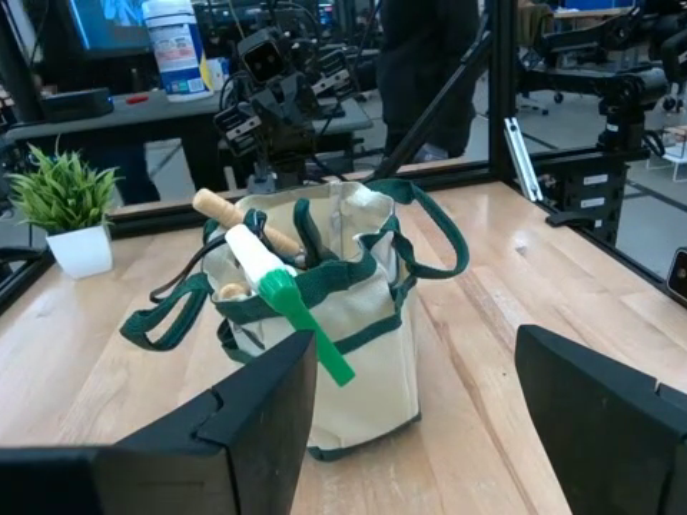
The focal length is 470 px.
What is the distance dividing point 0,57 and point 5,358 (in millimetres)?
812

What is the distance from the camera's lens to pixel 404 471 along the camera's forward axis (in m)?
0.30

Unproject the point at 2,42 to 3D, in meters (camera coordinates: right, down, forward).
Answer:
(-0.698, -0.442, 0.989)

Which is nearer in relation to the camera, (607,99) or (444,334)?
(444,334)

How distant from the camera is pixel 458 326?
43.9 cm

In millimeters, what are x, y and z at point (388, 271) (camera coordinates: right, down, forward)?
(27, 8, 269)

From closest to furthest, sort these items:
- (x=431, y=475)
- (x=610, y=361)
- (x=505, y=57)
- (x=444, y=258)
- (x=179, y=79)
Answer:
(x=610, y=361)
(x=431, y=475)
(x=444, y=258)
(x=505, y=57)
(x=179, y=79)

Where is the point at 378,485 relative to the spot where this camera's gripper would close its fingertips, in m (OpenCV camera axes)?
(0.007, 0.128, 0.189)

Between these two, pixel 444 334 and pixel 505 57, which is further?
pixel 505 57

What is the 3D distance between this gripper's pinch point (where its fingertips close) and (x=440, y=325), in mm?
347

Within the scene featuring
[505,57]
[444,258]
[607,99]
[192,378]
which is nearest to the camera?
[192,378]

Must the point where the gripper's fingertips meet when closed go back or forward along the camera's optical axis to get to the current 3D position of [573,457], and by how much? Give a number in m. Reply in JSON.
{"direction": "back", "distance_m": 0.028}

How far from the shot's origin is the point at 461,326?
0.44 metres

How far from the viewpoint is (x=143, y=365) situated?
0.45m

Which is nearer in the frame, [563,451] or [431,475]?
[563,451]

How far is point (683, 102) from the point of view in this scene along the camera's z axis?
11.603 feet

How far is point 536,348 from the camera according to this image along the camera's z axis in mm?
94

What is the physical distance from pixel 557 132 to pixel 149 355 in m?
4.26

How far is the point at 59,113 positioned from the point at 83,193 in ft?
1.89

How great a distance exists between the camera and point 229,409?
0.225ft

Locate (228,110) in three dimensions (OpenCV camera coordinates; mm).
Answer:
(-142, -181, 583)

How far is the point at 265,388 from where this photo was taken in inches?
2.97

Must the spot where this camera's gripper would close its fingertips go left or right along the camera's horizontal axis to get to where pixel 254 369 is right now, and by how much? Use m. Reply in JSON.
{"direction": "left", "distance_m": 0.032}

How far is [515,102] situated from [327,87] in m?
0.35

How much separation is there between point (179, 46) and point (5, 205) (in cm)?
379.6

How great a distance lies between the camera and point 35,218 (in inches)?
23.89

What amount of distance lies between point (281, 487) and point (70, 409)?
408 mm
